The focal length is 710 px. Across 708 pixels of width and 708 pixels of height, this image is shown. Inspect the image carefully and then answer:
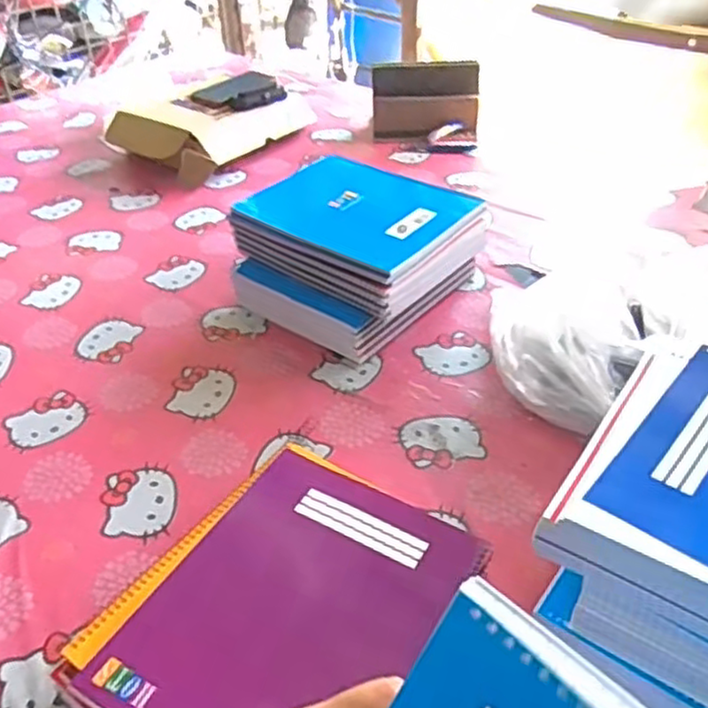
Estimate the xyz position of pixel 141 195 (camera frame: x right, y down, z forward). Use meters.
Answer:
(-0.362, -0.270, 1.204)

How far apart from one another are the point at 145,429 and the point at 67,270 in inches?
14.94

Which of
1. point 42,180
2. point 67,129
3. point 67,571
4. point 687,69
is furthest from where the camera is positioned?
point 687,69

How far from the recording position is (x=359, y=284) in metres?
0.786

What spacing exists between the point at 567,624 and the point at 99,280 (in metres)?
0.765

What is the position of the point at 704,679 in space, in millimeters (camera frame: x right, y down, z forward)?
(223, 207, 451)

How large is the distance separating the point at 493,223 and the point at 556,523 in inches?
27.86

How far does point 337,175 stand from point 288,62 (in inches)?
54.80

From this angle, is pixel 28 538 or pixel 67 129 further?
pixel 67 129

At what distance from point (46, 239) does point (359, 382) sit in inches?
23.76

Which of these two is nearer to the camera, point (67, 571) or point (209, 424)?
point (67, 571)

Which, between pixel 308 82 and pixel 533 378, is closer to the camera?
pixel 533 378

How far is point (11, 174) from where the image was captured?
128.7 cm

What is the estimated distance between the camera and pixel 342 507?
0.590 meters

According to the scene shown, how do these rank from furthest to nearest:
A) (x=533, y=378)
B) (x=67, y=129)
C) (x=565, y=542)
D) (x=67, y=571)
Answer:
(x=67, y=129) > (x=533, y=378) > (x=67, y=571) > (x=565, y=542)

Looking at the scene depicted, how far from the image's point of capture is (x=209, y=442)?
0.735 m

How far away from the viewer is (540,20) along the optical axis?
1854mm

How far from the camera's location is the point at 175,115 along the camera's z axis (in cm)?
122.3

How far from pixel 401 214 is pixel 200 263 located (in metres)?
0.320

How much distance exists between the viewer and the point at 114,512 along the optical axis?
0.666 meters

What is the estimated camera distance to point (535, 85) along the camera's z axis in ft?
6.242

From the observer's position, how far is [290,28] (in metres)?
2.181

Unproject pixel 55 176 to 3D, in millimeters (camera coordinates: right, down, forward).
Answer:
(-534, -318, 1268)
